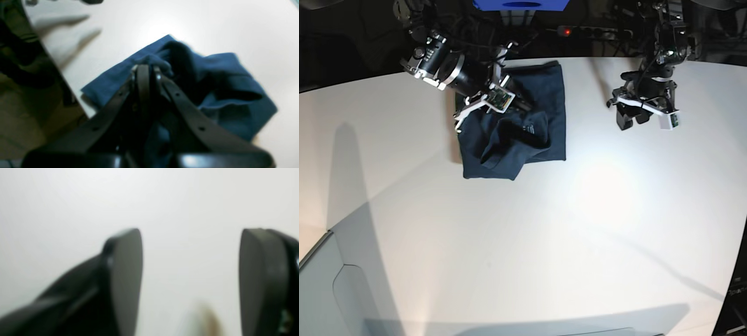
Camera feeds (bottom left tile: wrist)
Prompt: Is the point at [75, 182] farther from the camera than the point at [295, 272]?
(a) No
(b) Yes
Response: b

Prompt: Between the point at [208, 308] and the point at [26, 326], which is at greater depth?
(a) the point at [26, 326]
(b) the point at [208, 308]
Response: b

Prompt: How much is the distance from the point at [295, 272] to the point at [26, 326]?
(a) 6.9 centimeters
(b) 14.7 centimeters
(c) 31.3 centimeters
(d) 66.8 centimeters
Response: a

